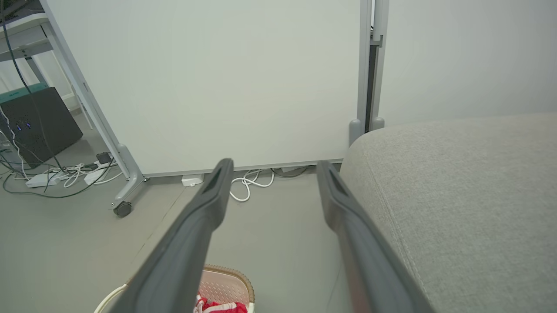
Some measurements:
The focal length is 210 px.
1. How much further from the camera does the spot at column 133, row 75 appear to be than the spot at column 432, row 296? I need it in cm.
54.2 centimeters
2. How much further from the camera does the spot at column 350, row 21 appear to be than the spot at column 503, row 253? I need it in cm.
41.4 centimeters
3. How much further from the camera does the spot at column 55, row 238 appear to be than the spot at column 420, row 194? I need it in cm.
52.5 centimeters
4. How far is the spot at column 169, row 130 from me, looking through this camera? I need it in cm.
83.5 centimeters
